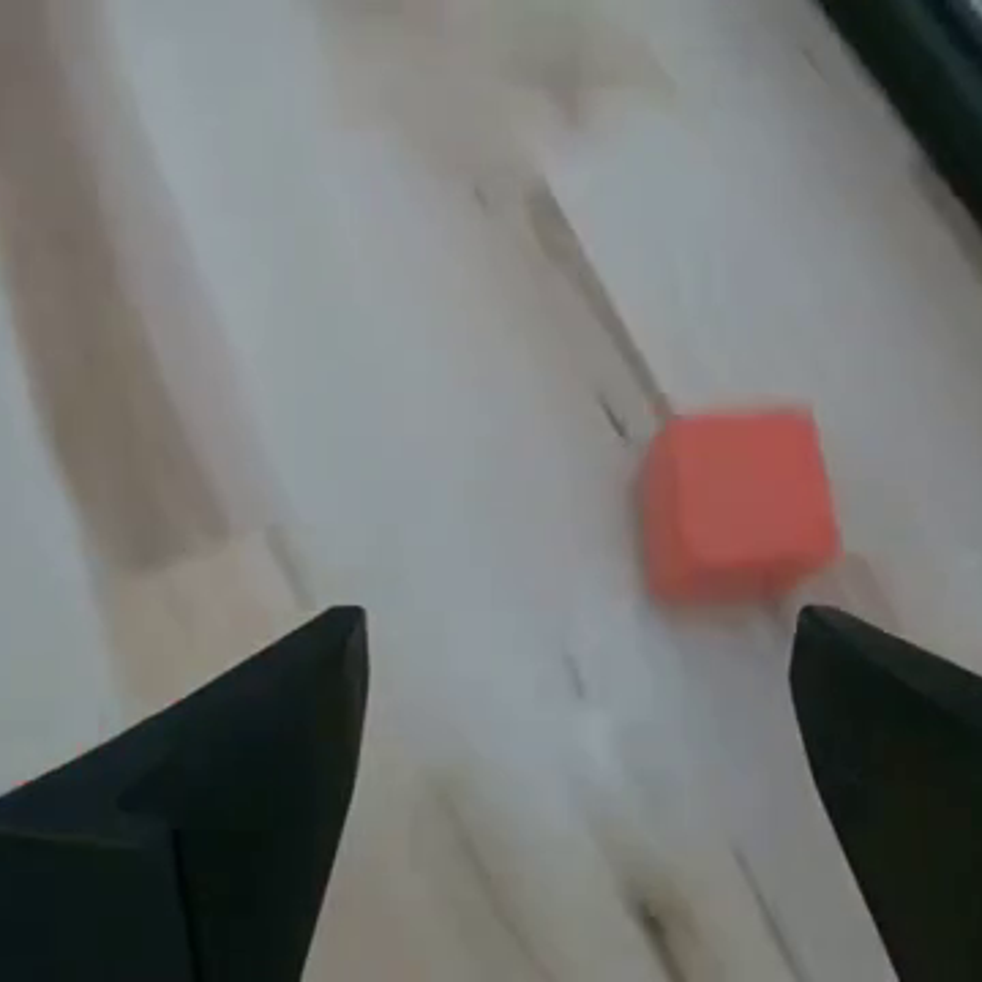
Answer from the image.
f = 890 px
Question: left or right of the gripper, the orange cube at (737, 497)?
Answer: right

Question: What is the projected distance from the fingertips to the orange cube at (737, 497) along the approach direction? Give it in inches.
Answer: 2.1 inches

